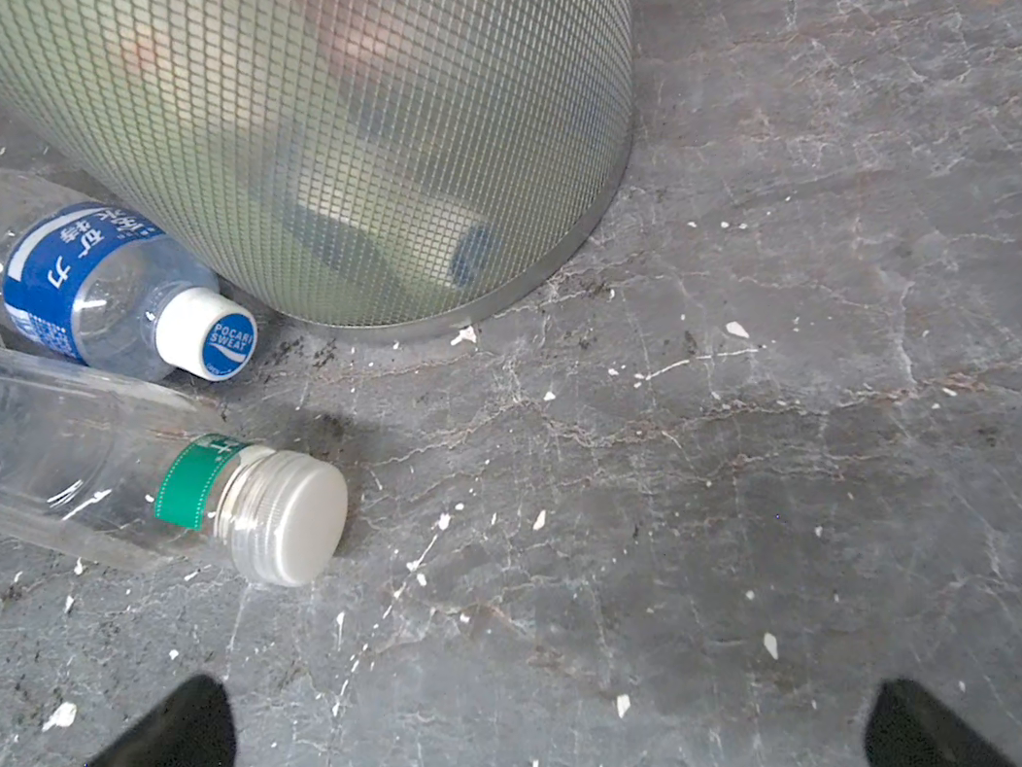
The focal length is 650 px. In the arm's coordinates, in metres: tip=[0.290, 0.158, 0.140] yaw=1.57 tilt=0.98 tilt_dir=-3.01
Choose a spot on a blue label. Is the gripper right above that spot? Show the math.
Blue label: at (73, 241)
Where the gripper would land: (624, 708)
Offset right in the image ≈ -0.200 m
Offset up in the image ≈ 0.151 m
Image right, in the arm's axes = (cos(yaw), sin(yaw)) = (cos(1.57), sin(1.57)) = (0.001, 1.000)
Image up, in the arm's axes = (-sin(yaw), cos(yaw)) = (-1.000, 0.001)
Move = offset right · image right + offset up · image up = -0.200 · (0.001, 1.000) + 0.151 · (-1.000, 0.001) = (-0.151, -0.200) m
New position = tip + move = (0.290, 0.158) + (-0.151, -0.200) = (0.139, -0.042) m
Distance to move = √((-0.151)² + (-0.200)²) = 0.251 m
Lined up (within 0.02 m)? 0.251 ≥ 0.02, so no
